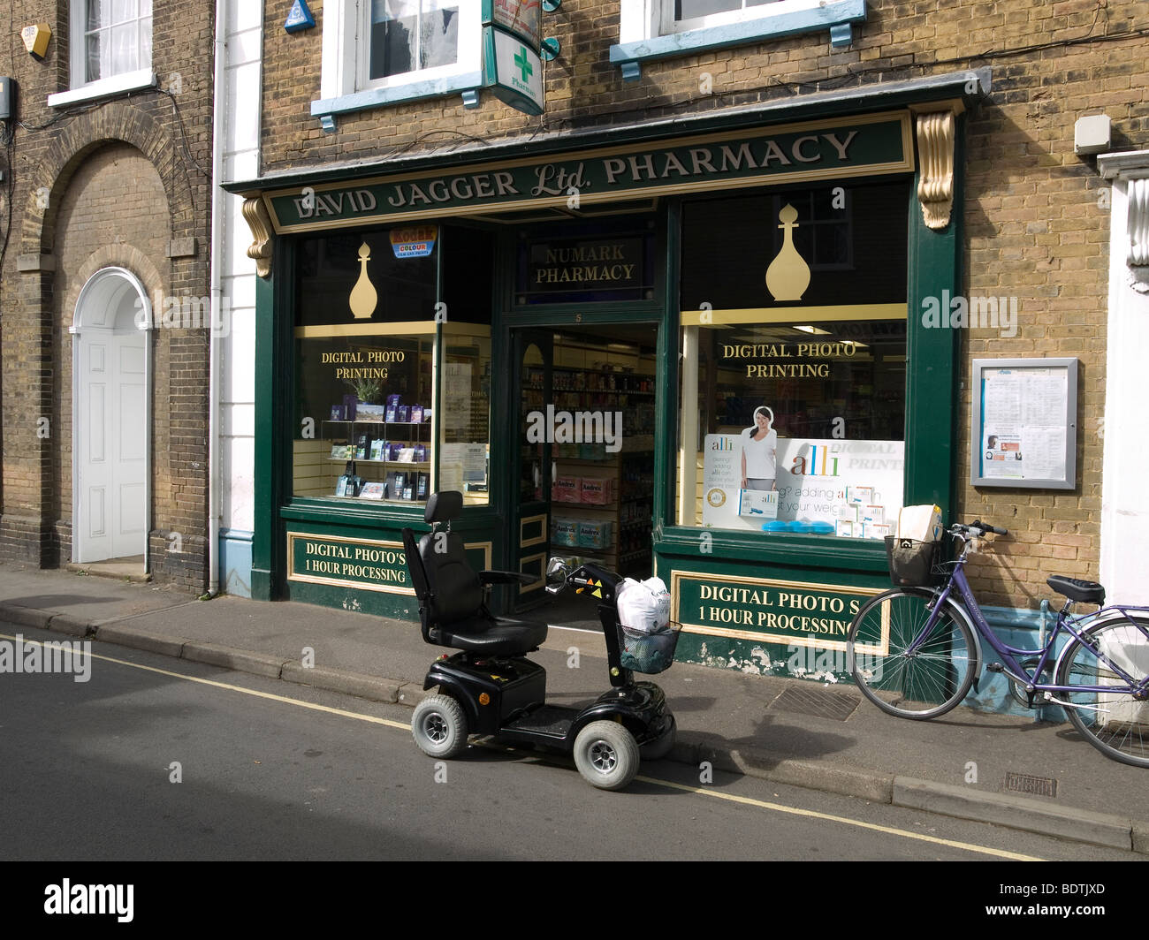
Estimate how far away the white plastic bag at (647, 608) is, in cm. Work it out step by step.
Endpoints: (652, 576), (652, 632)
Real span ≈ 30.5 cm
Span in pixels = 632 - 576 = 56 px
Focal length ≈ 960 px
Distance from the camera = focal length · real span / span in pixels = 960 · 30.5 / 56 = 522.9 cm
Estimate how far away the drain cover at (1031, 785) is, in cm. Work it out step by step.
Endpoints: (1004, 780), (1057, 789)
Real span ≈ 29.7 cm
Span in pixels = √((1057 - 1004)² + (789 - 780)²) = 54 px
Distance from the camera = focal length · real span / span in pixels = 960 · 29.7 / 54 = 528.0 cm
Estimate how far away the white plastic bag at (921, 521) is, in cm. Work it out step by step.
Endpoints: (897, 525), (942, 525)
Real span ≈ 30.3 cm
Span in pixels = 942 - 897 = 45 px
Distance from the camera = focal length · real span / span in pixels = 960 · 30.3 / 45 = 646.4 cm
